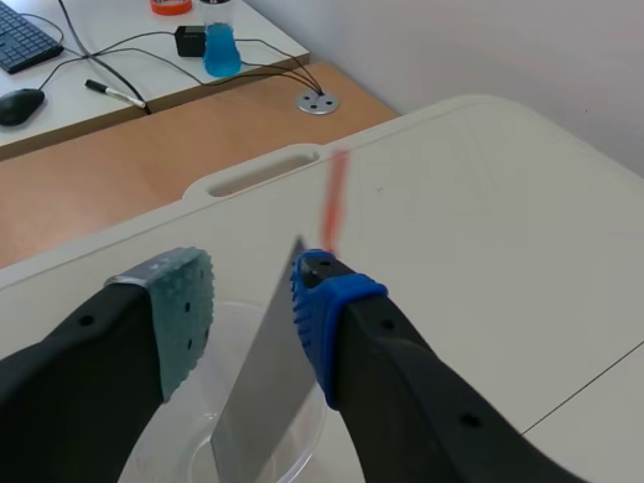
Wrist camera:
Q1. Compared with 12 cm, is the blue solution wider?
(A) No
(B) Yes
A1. (A) No

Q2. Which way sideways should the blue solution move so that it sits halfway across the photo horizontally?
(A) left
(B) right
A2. (B) right

